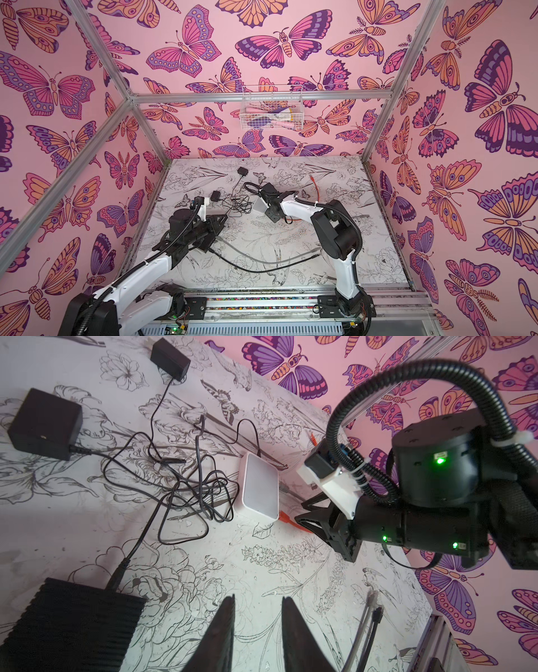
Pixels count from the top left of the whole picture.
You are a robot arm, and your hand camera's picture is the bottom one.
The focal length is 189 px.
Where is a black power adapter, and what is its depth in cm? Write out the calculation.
Location: (43, 423)
Edges: (35, 454), (55, 395)
Span in the image = sqrt((55 - 35)^2 + (454 - 395)^2) = 62 px
True span: about 5.3 cm
Depth = focal length * true span / span in the image = 189 * 5.3 / 62 = 16.2 cm
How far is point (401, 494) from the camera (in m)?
0.198
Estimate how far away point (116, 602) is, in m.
0.143
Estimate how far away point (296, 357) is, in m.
0.522
